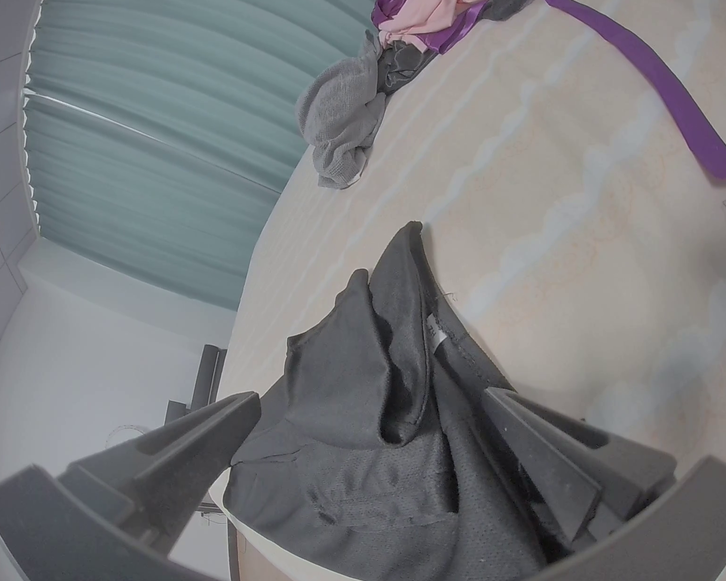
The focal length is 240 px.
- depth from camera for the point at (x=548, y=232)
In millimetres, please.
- 95 millimetres
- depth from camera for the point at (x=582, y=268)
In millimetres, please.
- 78 millimetres
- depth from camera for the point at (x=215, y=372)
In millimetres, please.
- 2153 millimetres
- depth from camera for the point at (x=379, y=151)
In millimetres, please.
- 292 millimetres
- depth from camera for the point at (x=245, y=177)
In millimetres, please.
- 1494 millimetres
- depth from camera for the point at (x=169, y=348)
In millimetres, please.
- 1978 millimetres
